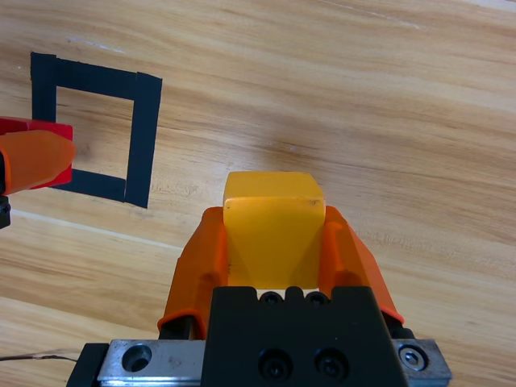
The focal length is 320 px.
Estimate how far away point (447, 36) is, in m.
0.208
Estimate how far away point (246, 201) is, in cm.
12.7
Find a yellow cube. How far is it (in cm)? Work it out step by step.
Pixel: (275, 210)
Edge pixels: (226, 230), (322, 230)
Span in pixels = 322 - 226 = 96 px
Real span ~ 4.0 cm
Depth = focal length * real span / span in pixels = 320 * 4.0 / 96 = 13.3 cm
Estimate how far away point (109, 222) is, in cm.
26.6
